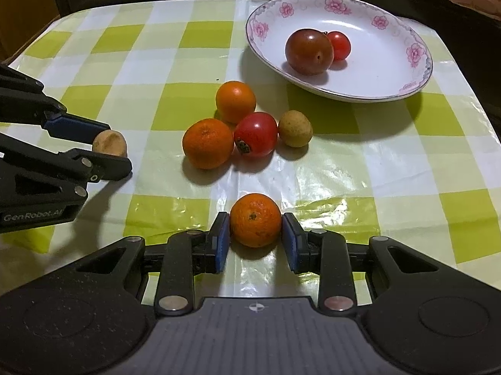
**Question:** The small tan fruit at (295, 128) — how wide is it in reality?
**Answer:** 2.4 centimeters or so.

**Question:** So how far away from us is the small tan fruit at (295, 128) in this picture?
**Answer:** It's about 19.0 centimeters away.

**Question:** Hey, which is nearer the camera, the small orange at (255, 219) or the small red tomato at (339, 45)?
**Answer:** the small orange

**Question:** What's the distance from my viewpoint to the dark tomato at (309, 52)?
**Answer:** It's 21.8 centimeters away.

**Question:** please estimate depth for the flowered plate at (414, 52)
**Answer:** Maybe 24.5 centimeters.

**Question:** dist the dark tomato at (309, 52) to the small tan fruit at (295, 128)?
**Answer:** Around 7.3 centimeters.

